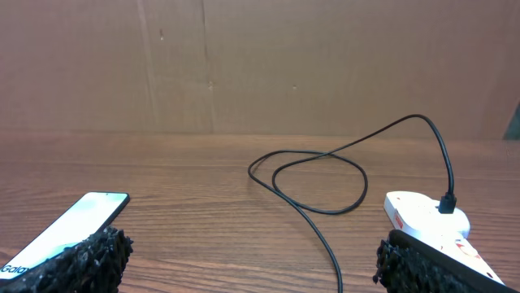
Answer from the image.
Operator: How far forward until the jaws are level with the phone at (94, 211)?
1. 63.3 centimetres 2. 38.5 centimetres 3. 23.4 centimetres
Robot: 3. 23.4 centimetres
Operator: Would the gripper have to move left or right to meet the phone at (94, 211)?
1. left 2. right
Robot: 1. left
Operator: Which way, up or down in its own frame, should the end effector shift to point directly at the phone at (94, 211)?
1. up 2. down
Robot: 2. down
